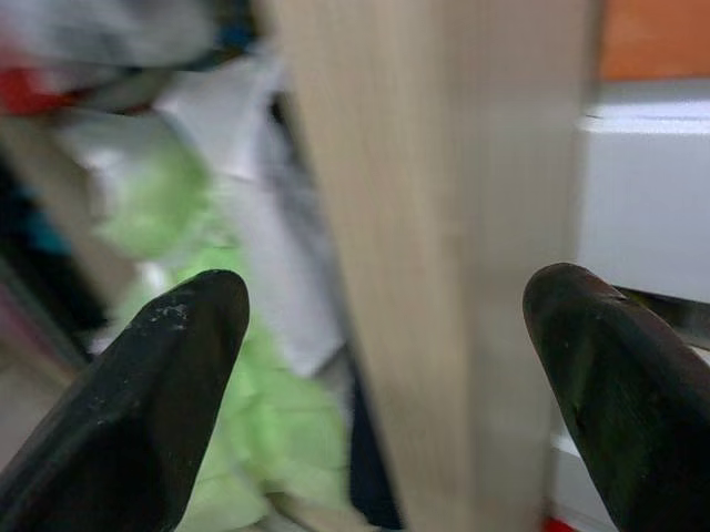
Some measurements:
Which object has the greater depth, the spot at <216, 398> or the spot at <40, 369>?
A) the spot at <216, 398>
B) the spot at <40, 369>
Answer: B)
distance from camera to the spot at <192, 469>?
A) 73 mm
B) 50 mm
Answer: A)
Depth-wise, how much farther is the spot at <20, 336> than the spot at <595, 474>?
A) 771 mm
B) 1313 mm
Answer: A)
Please tell me the depth of the spot at <221, 349> as seen from the camera.
A) 41 mm
B) 83 mm
C) 58 mm
D) 29 mm
Answer: B)
Tell me the distance between the spot at <595, 474> and the spot at <20, 336>.
A) 3597 mm
B) 1026 mm
C) 1921 mm
Answer: B)
Estimate how far the spot at <40, 369> lies from the spot at <216, 398> in the physical scene.
A) 1063 mm
B) 615 mm
C) 356 mm
Answer: A)
the spot at <222, 360> further than 200 mm from cam
A) Yes
B) No
Answer: B)
Any idea how far the spot at <222, 360> is from the spot at <192, 469>?
Answer: 19 mm.
